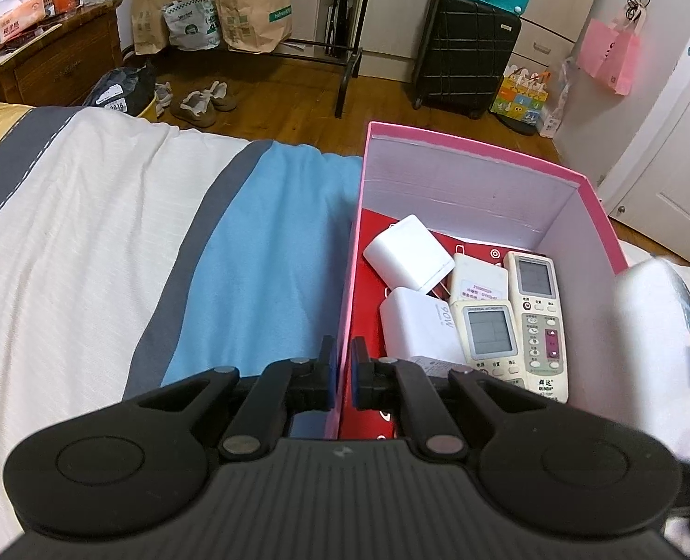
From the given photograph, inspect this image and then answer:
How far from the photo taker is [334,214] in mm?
326

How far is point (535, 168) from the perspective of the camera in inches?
9.97

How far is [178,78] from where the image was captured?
120.0 centimetres

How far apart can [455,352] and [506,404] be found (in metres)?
0.142

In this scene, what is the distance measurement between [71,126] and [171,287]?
1.128ft

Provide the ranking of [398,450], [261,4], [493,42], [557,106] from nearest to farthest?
[398,450] → [261,4] → [493,42] → [557,106]

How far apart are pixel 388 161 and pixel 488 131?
1.341 metres

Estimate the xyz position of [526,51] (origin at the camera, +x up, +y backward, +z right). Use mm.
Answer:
(1053, -1194, 856)

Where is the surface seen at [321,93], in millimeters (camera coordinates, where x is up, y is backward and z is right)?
(747, -1253, -94)

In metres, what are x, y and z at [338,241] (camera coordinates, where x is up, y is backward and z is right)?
(0.034, -0.308, -0.006)

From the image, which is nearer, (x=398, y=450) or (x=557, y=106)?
(x=398, y=450)

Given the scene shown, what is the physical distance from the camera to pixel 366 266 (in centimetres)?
26.4

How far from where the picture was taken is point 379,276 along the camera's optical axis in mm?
260

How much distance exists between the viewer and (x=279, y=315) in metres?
0.262

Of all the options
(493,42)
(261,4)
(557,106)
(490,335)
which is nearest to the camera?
(490,335)

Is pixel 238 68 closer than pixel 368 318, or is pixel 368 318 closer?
pixel 368 318

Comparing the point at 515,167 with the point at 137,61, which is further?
the point at 137,61

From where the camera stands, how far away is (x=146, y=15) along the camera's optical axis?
2.914ft

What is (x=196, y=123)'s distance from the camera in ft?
3.330

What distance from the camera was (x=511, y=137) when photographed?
4.425ft

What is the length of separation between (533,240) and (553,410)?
29.8 cm

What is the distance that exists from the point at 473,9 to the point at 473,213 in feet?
3.820

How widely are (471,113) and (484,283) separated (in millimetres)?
1366
